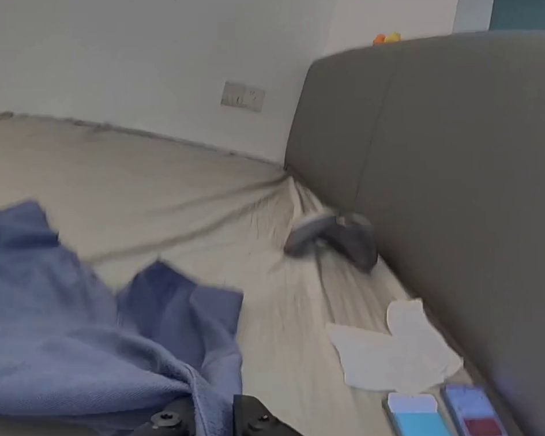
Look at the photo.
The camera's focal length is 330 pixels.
Along the optical axis, what's the offset from the spot at pixel (x=422, y=379) to the spot at pixel (x=276, y=167)? Roughly is fine. Write numbers in words.

One hundred one centimetres

Estimate the camera's range to the spot at pixel (x=19, y=305). Roughly is fine. Write numbers in words.

Twenty-one centimetres

From the camera, how far is the spot at pixel (x=253, y=28)? Roughly is fine. Write numbers in words.

One hundred twenty-seven centimetres

Tell me the distance between the spot at pixel (x=102, y=215) and the spot at pixel (x=422, y=379). Roughly is fine. Write numbers in words.

Fifty centimetres

The spot at pixel (x=253, y=28) from the spot at pixel (x=19, y=305), distance? Roughly is fine. Write numbers in words.

One hundred thirty-eight centimetres

